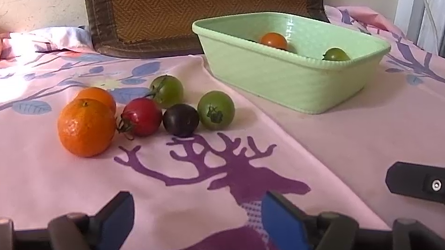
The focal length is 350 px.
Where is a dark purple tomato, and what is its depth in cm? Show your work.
Location: (181, 120)
Opposite edges: (162, 120), (199, 120)
Apparent size = 199 - 162 = 37 px
Physical size ≈ 2.6 cm
Distance = focal length × physical size / apparent size = 350 × 2.6 / 37 = 24.6 cm
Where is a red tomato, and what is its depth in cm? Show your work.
Location: (142, 116)
Opposite edges: (134, 137), (147, 96)
Apparent size = √((147 - 134)² + (137 - 96)²) = 43 px
Physical size ≈ 3.0 cm
Distance = focal length × physical size / apparent size = 350 × 3.0 / 43 = 24.4 cm
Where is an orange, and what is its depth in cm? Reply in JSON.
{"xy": [86, 127], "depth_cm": 20.4}
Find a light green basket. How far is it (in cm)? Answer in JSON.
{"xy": [293, 77], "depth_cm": 27.0}
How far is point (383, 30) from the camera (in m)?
0.594
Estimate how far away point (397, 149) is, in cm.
24.6
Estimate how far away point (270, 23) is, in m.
0.425
